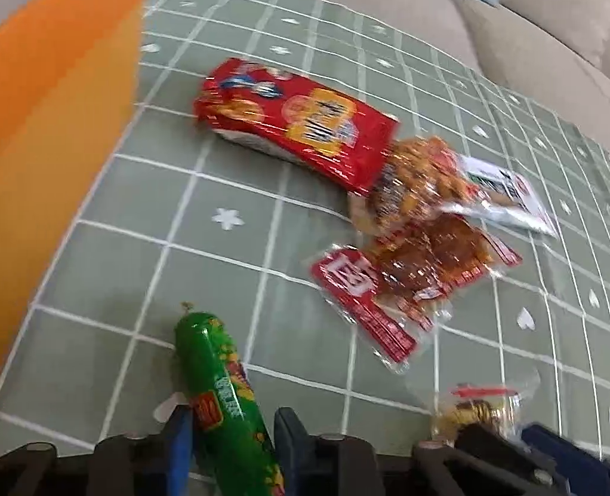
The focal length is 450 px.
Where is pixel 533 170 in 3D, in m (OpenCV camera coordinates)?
(0.218, -0.079, 0.381)

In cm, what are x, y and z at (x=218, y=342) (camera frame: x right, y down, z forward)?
(-3.1, 3.4, 15.4)

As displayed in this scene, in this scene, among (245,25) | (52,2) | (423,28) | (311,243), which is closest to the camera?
(52,2)

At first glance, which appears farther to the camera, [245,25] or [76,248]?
[245,25]

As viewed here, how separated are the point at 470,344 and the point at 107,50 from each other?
229mm

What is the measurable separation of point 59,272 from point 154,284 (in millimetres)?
44

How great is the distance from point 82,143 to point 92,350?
0.295 feet

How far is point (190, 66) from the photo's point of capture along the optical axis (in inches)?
11.69

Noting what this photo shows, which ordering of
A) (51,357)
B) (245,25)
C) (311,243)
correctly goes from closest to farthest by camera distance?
(51,357) → (311,243) → (245,25)

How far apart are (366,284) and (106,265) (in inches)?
4.90

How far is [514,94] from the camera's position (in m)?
0.51

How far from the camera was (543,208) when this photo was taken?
1.077 ft

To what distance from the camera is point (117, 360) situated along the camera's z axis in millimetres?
162

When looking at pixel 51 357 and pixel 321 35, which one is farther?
pixel 321 35

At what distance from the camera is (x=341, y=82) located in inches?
13.52

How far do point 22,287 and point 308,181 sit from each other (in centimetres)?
16.4

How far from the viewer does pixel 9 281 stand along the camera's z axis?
5.32 inches

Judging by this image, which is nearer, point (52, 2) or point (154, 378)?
point (52, 2)

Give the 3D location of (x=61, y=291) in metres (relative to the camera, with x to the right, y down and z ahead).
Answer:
(-0.104, 0.017, 0.170)

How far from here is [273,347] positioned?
0.19m

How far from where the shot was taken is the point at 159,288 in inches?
7.36

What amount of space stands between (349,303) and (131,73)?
0.535ft

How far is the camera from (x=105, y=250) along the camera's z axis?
0.621 ft
